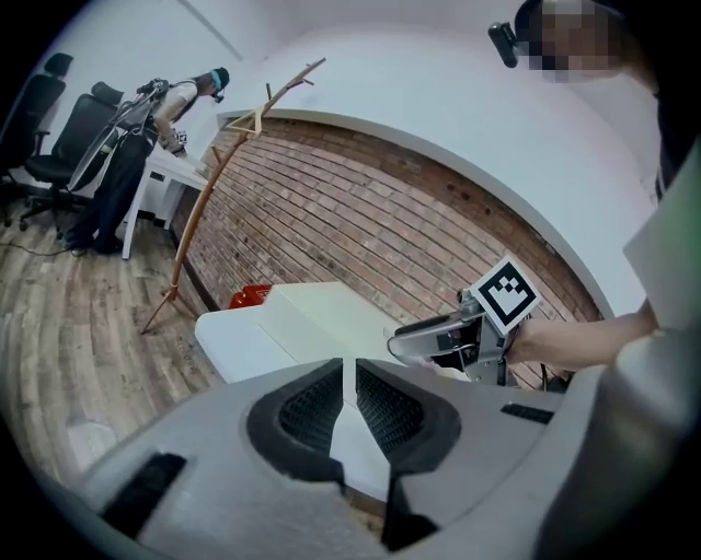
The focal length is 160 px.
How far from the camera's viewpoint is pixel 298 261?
77.4cm

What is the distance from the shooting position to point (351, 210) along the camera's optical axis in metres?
0.713

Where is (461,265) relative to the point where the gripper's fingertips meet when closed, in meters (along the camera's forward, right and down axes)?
(0.474, 0.434, -0.105)

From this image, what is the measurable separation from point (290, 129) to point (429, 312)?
135.2 centimetres

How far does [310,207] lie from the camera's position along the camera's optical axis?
0.769m

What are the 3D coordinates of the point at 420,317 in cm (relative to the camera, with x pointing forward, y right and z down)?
(62.4, 27.9, 15.9)

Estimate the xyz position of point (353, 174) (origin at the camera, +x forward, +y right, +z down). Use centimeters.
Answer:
(71.6, 1.4, -49.9)

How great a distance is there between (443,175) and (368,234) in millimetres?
435

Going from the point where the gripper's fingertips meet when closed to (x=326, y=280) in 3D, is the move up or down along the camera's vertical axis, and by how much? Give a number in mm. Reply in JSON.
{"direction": "up", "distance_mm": 43}

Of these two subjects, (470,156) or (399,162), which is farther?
(399,162)

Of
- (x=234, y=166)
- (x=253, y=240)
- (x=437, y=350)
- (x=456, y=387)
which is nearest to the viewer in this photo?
(x=456, y=387)

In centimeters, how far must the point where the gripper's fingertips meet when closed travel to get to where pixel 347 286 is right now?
59.7

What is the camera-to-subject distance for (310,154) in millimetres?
786

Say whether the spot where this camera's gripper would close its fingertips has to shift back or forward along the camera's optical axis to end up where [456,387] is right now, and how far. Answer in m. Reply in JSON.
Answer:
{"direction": "back", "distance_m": 0.048}

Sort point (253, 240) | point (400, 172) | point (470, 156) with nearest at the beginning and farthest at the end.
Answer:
point (470, 156)
point (400, 172)
point (253, 240)

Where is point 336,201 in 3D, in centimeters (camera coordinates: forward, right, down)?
(73.3, -6.4, -36.0)

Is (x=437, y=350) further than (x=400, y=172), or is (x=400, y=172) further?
(x=400, y=172)

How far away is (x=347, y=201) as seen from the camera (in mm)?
718

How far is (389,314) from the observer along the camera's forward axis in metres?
0.657

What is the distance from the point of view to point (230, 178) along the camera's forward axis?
38.32 inches

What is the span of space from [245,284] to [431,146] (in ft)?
3.754

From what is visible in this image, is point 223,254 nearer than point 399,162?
No

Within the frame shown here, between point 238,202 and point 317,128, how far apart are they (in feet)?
2.276

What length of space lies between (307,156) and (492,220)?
977 mm

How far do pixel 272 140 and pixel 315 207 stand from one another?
721 millimetres

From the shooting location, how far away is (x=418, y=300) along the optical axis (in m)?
0.626

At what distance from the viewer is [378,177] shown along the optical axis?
0.683m
